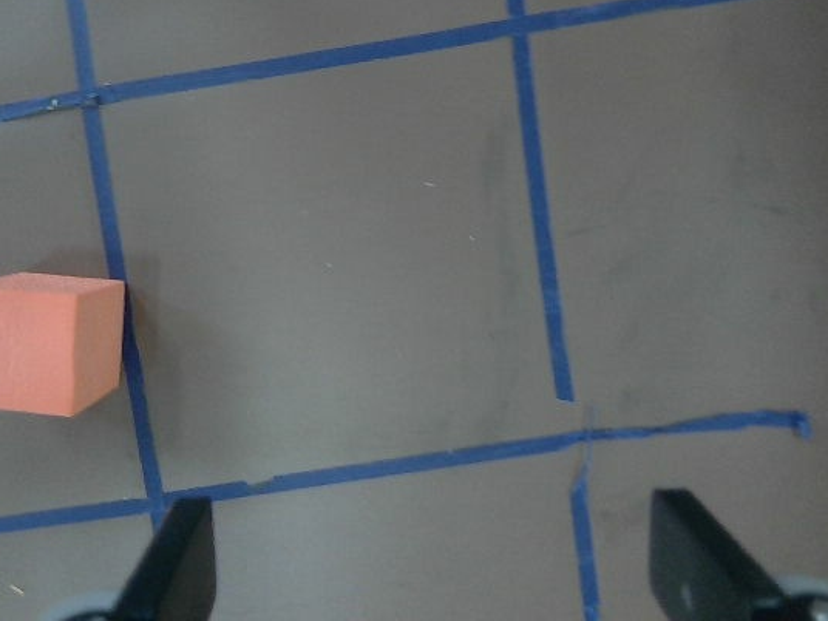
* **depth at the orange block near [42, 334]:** 35.1 centimeters.
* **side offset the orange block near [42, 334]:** Left 17.6 centimeters.
